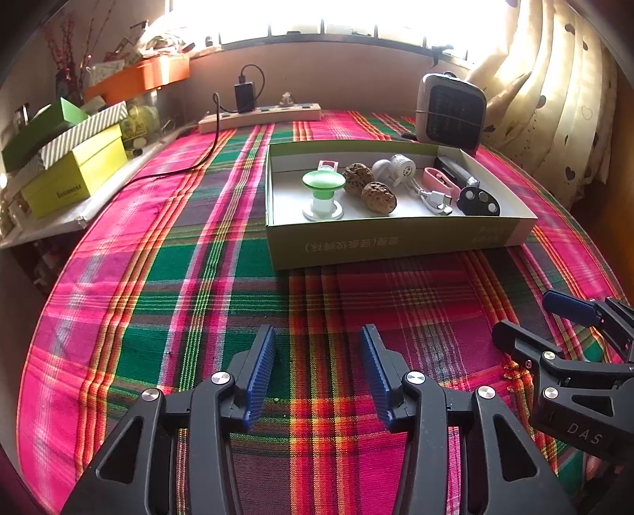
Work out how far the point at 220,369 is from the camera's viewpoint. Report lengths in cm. I'd estimate 11.4 centimetres.
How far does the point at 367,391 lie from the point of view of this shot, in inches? 4.2 inches, roughly.
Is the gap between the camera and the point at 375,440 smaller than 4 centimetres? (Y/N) N
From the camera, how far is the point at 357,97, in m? Its depth is about 0.530 metres.
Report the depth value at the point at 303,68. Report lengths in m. Its depth is about 0.473 metres.
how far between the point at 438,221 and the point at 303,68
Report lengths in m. 0.601 metres or so.
